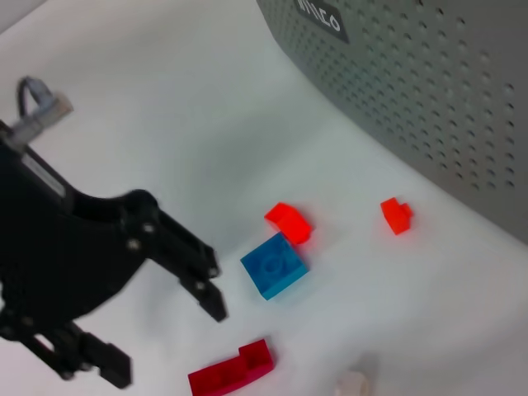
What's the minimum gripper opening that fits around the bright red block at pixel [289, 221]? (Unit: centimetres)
1.7 centimetres.

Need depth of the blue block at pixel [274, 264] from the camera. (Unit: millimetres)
313 millimetres.

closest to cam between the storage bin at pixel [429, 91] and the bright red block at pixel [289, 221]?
The storage bin.

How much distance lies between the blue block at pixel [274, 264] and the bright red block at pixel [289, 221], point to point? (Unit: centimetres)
2.9 centimetres.

